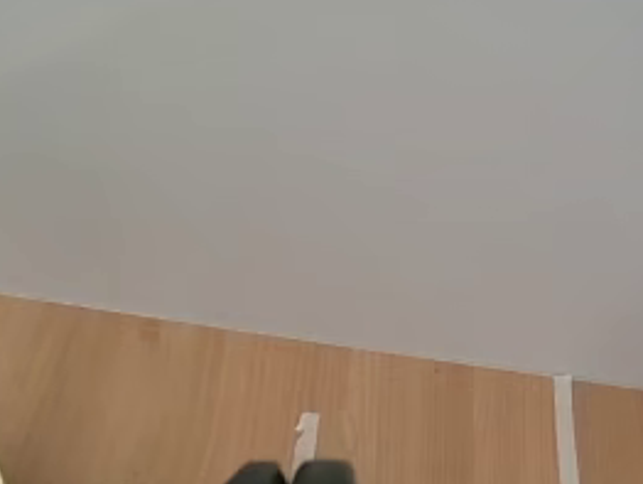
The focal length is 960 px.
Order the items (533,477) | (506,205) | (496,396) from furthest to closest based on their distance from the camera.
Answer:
(496,396) → (533,477) → (506,205)

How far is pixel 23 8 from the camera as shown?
0.488 metres

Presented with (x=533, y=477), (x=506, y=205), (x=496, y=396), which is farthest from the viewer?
(x=496, y=396)

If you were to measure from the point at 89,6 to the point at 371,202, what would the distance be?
0.184 metres

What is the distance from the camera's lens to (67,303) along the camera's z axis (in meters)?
0.643

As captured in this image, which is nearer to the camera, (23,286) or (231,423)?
(231,423)

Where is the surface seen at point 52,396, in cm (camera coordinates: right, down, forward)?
(-16.1, 9.4, 58.9)

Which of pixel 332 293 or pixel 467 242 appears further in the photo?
pixel 332 293

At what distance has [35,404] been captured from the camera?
58.5 cm

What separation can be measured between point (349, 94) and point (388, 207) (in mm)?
80

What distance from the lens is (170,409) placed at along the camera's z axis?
0.589m

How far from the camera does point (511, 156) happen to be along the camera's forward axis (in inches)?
20.14

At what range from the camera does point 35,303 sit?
2.102 ft

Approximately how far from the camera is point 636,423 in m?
0.608

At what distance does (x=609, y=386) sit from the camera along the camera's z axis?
2.063ft

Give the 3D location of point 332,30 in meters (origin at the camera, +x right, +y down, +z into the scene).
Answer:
(0.006, -0.105, 0.472)

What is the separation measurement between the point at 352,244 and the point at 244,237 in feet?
0.215

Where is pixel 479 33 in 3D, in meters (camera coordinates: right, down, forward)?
(0.078, -0.102, 0.462)

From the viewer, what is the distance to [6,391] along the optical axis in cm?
58.9

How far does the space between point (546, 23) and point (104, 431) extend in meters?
0.343

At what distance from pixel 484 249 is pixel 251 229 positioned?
140 mm

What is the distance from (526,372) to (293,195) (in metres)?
0.208

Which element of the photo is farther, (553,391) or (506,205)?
(553,391)
